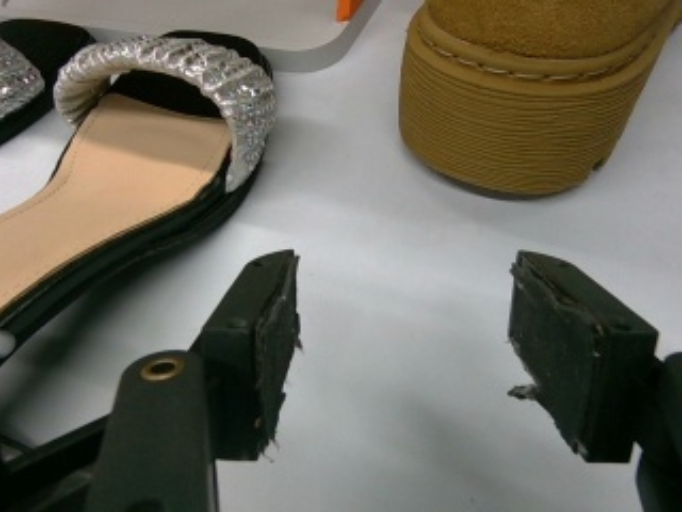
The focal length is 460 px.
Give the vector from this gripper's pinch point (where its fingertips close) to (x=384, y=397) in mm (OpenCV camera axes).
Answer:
(-2, 34, 20)

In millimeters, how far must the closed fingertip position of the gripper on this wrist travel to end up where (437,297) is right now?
42

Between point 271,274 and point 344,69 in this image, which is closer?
point 271,274

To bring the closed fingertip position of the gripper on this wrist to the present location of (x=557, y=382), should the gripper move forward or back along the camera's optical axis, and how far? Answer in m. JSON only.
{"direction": "back", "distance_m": 0.034}

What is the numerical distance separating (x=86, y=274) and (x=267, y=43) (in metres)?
0.154

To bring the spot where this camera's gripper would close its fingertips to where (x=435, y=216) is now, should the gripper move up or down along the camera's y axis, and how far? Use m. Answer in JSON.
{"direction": "up", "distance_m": 0.021}

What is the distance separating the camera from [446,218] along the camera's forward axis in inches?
6.60

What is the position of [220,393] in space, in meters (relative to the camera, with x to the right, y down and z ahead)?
(-0.018, 0.021, 0.071)

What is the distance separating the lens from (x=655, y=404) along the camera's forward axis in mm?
64

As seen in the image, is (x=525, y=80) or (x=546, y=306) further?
(x=525, y=80)

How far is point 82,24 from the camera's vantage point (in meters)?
0.273

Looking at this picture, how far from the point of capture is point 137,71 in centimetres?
21.1

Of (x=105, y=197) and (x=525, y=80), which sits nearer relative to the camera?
(x=525, y=80)

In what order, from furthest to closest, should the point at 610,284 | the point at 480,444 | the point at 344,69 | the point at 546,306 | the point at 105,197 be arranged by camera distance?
the point at 344,69 > the point at 105,197 > the point at 610,284 > the point at 480,444 > the point at 546,306

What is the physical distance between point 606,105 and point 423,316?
8.7cm

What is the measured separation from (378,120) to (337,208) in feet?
0.174

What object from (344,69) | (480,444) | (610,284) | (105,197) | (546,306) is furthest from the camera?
(344,69)

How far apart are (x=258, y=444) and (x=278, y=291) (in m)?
0.026

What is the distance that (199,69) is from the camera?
6.30 inches

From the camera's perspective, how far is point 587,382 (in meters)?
0.068

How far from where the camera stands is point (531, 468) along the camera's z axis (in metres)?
0.116

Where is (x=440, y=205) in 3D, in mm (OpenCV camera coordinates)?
(37, -19, 171)

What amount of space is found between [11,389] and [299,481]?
3.84 inches

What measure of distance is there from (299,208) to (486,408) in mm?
99

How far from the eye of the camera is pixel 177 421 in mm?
57

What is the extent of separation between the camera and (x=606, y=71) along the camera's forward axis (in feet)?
0.442

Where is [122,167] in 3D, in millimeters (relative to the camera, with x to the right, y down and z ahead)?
(-84, -34, 182)
